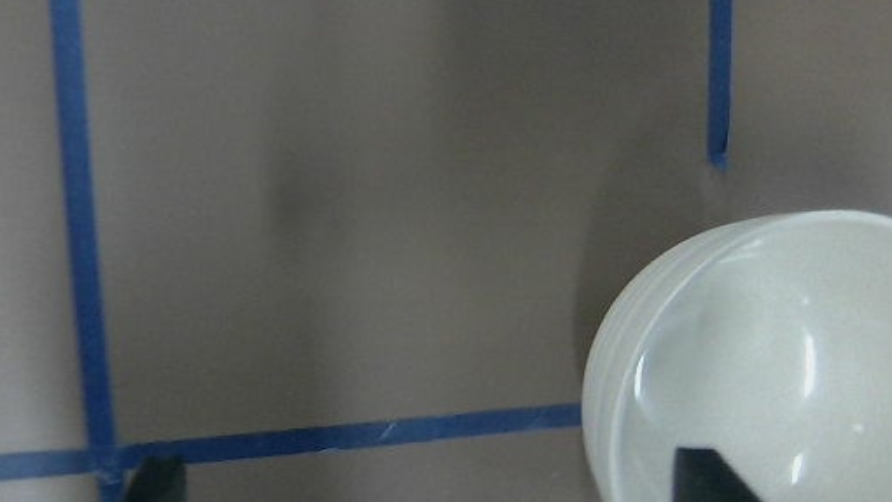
The bowl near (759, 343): left or right of the hand?
Right.
Project the fingertip-to-bowl vector onto the approach axis: how long is it?
About 0.174 meters.
